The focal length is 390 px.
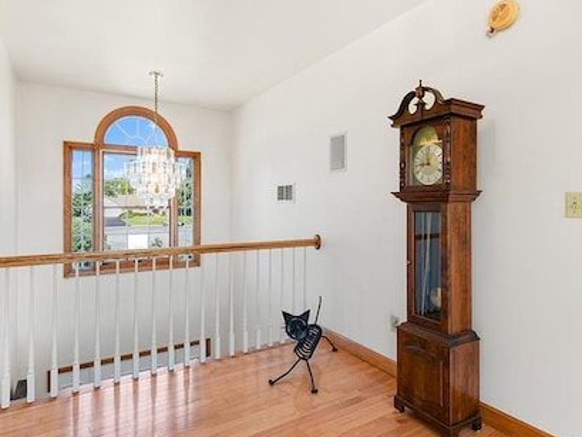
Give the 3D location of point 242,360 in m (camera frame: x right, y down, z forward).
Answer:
(-0.37, 1.10, 3.05)

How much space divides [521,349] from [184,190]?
4.26 m

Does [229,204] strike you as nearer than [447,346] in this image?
No

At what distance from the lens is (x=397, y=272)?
8.88 ft

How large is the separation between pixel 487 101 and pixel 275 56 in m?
1.91

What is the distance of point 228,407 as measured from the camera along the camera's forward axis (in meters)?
2.36

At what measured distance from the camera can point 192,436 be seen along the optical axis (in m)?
2.07

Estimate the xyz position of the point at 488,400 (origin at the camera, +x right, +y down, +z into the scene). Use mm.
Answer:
(1081, 993, 2150)

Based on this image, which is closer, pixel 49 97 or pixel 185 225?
pixel 49 97

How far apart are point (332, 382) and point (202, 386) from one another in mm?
869

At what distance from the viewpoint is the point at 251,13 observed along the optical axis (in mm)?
2623

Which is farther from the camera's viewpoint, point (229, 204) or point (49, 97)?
point (229, 204)

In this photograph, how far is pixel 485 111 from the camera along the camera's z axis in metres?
2.11

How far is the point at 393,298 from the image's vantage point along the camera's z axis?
2746 millimetres

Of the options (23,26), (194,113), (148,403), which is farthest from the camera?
(194,113)

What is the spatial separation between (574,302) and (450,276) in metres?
0.53

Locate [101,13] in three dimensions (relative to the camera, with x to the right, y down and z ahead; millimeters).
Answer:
(-1291, -1400, 2640)

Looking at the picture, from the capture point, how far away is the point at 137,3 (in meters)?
2.51

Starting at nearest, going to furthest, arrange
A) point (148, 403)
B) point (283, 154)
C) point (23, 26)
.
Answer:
point (148, 403) → point (23, 26) → point (283, 154)

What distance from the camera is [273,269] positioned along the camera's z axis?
13.9ft

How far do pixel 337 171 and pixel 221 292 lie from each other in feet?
9.70

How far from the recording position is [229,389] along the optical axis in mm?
2585

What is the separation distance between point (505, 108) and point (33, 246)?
4.67 metres
